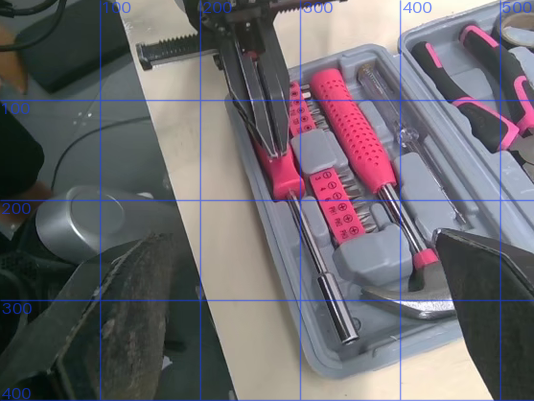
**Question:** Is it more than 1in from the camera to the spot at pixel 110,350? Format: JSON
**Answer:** {"answer": true}

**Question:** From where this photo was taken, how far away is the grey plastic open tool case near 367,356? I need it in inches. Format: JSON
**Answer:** {"answer_in": 6.5}

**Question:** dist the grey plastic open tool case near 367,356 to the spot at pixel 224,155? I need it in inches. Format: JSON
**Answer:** {"answer_in": 6.1}

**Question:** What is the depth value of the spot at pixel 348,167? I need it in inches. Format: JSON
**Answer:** {"answer_in": 8.9}

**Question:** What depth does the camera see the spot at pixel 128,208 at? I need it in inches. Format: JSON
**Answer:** {"answer_in": 16.7}

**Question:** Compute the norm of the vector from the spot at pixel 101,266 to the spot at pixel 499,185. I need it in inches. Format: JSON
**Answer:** {"answer_in": 7.8}

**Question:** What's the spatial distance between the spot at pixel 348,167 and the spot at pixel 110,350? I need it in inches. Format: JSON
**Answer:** {"answer_in": 7.3}

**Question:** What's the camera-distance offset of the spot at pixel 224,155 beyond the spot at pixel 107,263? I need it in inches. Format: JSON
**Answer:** {"answer_in": 7.4}

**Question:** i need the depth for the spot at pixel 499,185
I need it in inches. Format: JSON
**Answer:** {"answer_in": 7.7}

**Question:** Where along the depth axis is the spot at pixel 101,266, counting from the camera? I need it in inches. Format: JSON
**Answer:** {"answer_in": 2.8}

